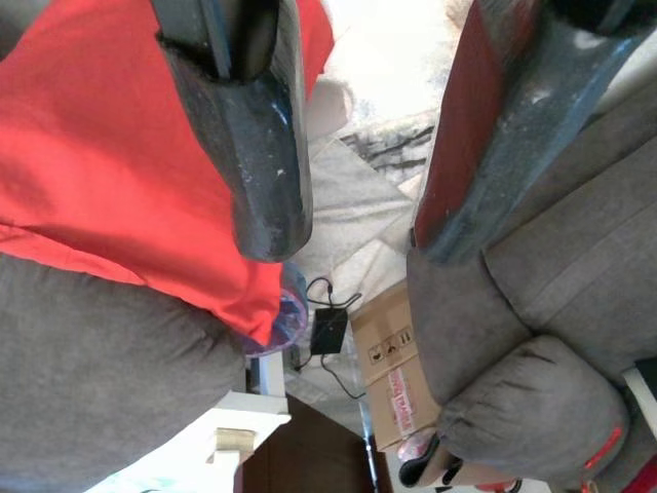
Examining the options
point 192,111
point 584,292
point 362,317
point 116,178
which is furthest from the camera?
point 362,317

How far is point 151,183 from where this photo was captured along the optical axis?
1.088ft

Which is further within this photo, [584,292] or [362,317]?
[362,317]

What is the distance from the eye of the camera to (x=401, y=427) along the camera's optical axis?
891 mm

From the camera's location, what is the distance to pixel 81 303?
1.081 ft

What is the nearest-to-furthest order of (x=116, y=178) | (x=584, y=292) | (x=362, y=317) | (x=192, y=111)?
(x=192, y=111) < (x=116, y=178) < (x=584, y=292) < (x=362, y=317)

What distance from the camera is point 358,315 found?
101.5 cm

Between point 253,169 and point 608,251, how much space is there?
715 mm

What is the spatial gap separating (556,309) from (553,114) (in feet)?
2.316

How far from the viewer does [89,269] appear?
1.042 feet

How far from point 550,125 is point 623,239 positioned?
695 mm

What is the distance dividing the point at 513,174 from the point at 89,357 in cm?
36.9

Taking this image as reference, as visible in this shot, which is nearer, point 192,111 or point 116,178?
point 192,111

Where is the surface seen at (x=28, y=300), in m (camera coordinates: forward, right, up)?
(0.317, -0.232, -0.042)

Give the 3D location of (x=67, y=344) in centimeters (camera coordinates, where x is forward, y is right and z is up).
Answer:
(33.2, -21.2, -7.9)

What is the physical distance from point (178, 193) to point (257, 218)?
0.965 ft

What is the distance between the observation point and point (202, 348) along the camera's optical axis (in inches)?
14.59

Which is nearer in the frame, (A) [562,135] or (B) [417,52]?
(A) [562,135]

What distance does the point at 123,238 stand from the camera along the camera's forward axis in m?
0.328

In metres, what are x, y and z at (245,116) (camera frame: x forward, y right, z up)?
(0.058, -0.012, 0.018)

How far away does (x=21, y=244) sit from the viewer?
0.290 m

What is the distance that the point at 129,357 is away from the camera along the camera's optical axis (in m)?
0.344

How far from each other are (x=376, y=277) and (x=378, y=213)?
17.1 centimetres
